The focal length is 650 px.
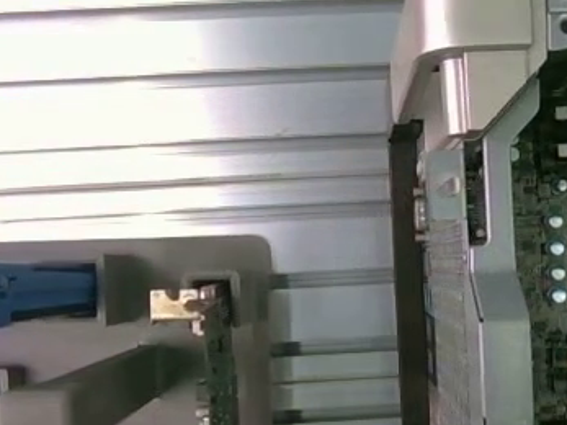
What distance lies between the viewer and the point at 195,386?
374mm

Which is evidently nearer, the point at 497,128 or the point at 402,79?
the point at 497,128

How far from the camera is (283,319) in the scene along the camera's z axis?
37.7 centimetres

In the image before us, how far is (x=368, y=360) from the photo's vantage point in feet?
1.211

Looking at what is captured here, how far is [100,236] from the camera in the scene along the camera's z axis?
0.393 m

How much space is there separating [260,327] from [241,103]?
5.15 inches

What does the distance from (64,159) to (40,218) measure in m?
0.037

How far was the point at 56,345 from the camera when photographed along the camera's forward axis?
0.383 meters

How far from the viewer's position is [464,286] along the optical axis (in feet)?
0.737

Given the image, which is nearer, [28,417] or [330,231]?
[28,417]

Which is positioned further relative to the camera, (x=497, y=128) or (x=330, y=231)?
(x=330, y=231)

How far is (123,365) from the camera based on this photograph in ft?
1.044

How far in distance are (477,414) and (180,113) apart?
0.256 m

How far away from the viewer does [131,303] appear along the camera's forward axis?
377 mm

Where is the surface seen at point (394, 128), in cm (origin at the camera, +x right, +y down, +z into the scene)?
(5.8, -4.3, 33.6)

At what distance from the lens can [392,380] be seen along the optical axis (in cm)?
36.6

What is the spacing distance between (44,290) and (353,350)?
170mm

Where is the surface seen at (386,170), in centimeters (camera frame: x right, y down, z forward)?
(6.1, -2.4, 37.6)

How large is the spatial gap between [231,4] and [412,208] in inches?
6.32

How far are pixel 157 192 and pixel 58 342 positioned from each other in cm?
10.3

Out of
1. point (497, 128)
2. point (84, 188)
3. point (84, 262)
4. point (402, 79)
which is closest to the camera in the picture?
point (497, 128)

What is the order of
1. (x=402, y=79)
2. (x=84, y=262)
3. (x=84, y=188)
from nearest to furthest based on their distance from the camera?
(x=402, y=79)
(x=84, y=262)
(x=84, y=188)

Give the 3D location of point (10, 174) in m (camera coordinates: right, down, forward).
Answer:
(-0.157, -0.021, 0.402)
